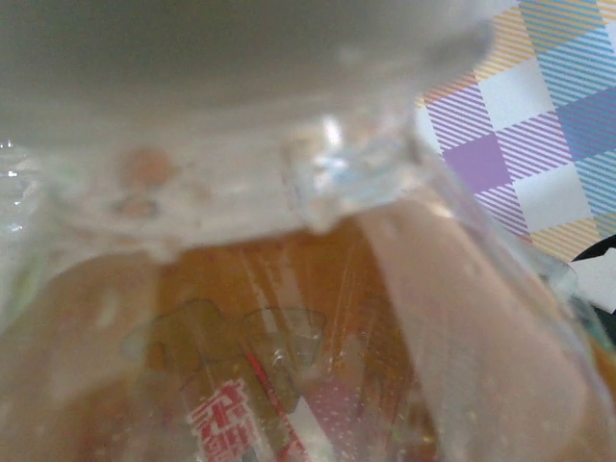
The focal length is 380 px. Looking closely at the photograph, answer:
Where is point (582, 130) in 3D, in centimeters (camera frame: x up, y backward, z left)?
(15.4, -56.5, -42.4)

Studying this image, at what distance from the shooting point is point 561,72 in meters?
0.570

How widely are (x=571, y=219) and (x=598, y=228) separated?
37 millimetres

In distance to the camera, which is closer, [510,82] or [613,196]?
[613,196]

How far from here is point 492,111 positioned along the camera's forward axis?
618 mm

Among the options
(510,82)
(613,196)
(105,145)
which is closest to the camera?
(105,145)

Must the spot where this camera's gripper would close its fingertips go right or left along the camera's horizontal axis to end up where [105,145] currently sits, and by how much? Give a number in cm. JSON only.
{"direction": "left", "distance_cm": 11.4}

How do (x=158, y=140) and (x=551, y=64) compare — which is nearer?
(x=158, y=140)

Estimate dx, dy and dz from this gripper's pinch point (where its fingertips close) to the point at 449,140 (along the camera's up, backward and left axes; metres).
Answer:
(0.195, -0.561, -0.253)

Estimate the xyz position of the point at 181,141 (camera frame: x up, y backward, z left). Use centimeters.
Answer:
(5.4, -22.3, 7.2)

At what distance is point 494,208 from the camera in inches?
24.90

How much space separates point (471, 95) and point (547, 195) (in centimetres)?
20.4

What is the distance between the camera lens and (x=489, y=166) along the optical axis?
2.064 ft

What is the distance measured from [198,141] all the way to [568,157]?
592 mm

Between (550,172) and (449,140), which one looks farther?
(449,140)

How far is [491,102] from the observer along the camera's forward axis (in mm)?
618

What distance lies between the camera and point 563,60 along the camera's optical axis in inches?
22.32

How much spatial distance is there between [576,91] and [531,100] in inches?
2.26

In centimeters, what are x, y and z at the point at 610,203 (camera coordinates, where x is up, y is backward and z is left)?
(4.3, -55.9, -46.1)

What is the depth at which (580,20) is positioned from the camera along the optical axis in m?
0.552

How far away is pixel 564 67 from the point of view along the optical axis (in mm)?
567

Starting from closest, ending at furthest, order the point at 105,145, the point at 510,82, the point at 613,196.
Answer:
the point at 105,145, the point at 613,196, the point at 510,82

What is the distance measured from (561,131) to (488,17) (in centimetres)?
21.8

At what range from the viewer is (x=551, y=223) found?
597 millimetres

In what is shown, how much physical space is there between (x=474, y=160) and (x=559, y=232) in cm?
17.5

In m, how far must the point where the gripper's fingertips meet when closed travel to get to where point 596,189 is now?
0.655
